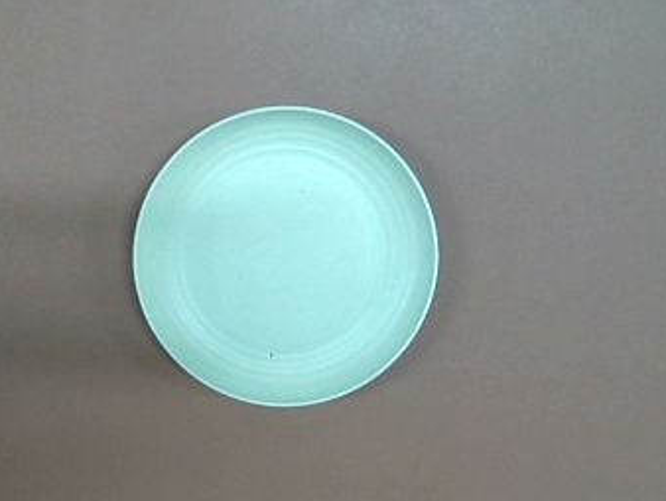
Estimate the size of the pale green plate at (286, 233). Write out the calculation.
Real span ~ 22.6 cm
Edge pixels: (134, 256), (438, 256)
Span in pixels = 438 - 134 = 304 px
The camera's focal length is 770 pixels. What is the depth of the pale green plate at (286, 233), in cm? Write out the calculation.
Distance = focal length * real span / span in pixels = 770 * 22.6 / 304 = 57.2 cm
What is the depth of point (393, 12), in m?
0.528
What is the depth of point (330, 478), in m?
0.644
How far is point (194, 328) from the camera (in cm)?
59.5
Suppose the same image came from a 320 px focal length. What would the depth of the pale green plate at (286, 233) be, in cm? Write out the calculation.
Distance = focal length * real span / span in pixels = 320 * 22.6 / 304 = 23.8 cm
